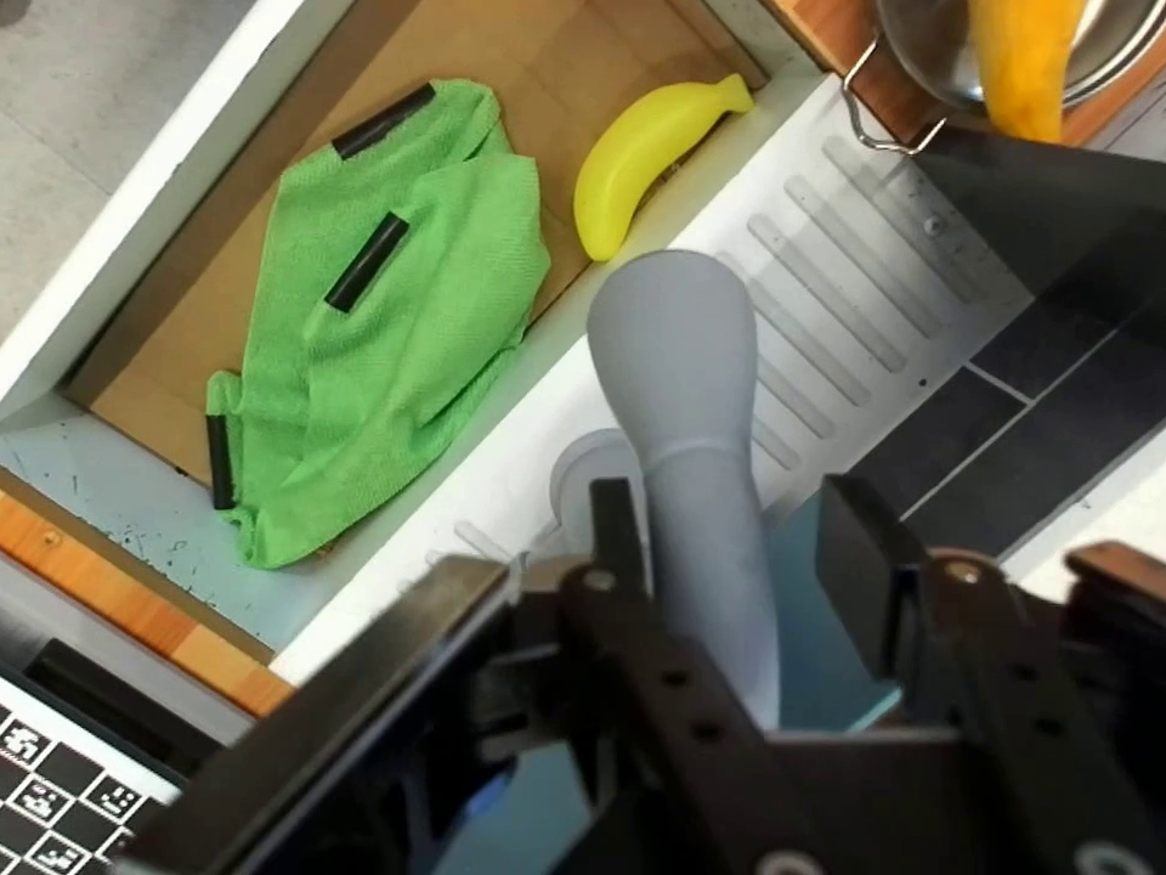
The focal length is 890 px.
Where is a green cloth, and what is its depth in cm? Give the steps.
Pixel: (354, 396)
Endpoints: (294, 561), (465, 81)
Span in the image = sqrt((465 - 294)^2 + (561 - 81)^2) = 510 px
Actual span ≈ 23.7 cm
Depth = focal length * actual span / span in the image = 890 * 23.7 / 510 = 41.4 cm
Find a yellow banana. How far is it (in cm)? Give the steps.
Pixel: (662, 125)
Endpoints: (577, 227), (710, 84)
Span in the image = sqrt((710 - 577)^2 + (227 - 84)^2) = 195 px
Actual span ≈ 8.3 cm
Depth = focal length * actual span / span in the image = 890 * 8.3 / 195 = 37.9 cm
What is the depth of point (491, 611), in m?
0.115
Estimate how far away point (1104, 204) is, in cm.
21.7
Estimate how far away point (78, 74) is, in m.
0.838
